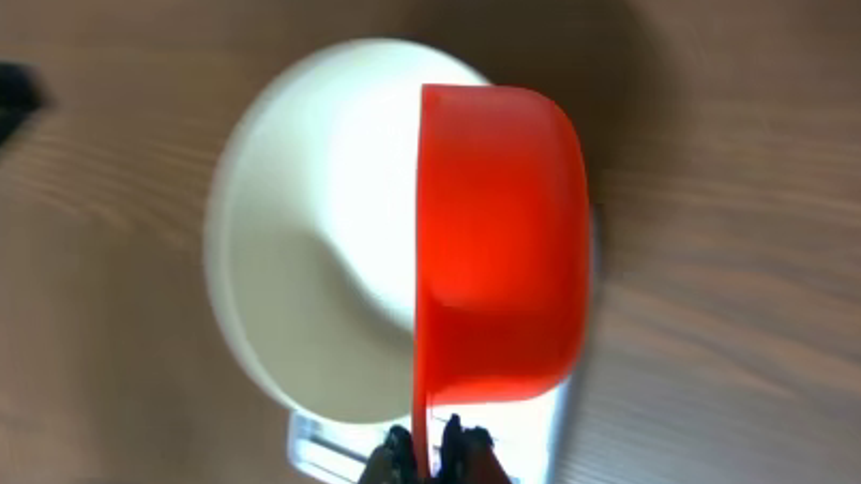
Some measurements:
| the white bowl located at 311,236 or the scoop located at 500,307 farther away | white bowl |
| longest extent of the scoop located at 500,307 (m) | 0.049 |
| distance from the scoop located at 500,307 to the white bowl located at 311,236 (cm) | 28.4 |
